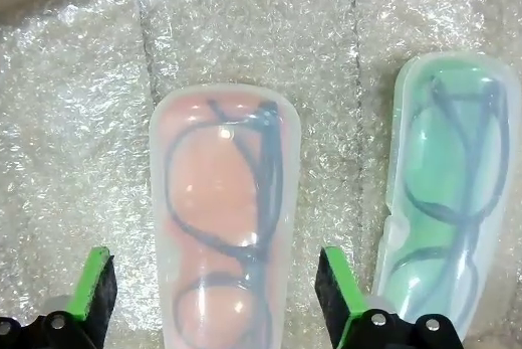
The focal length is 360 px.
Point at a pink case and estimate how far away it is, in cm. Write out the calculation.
Position in the image: (225, 224)
Opposite edges: (155, 237), (292, 233)
Size in the image = sqrt((292 - 155)^2 + (237 - 233)^2) = 137 px
Actual size ≈ 6.8 cm
Depth = focal length * actual size / size in the image = 360 * 6.8 / 137 = 17.9 cm
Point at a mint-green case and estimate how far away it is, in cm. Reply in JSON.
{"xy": [450, 184], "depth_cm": 14.0}
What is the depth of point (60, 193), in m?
0.173
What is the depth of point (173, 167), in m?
0.164
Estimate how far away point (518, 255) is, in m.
0.172
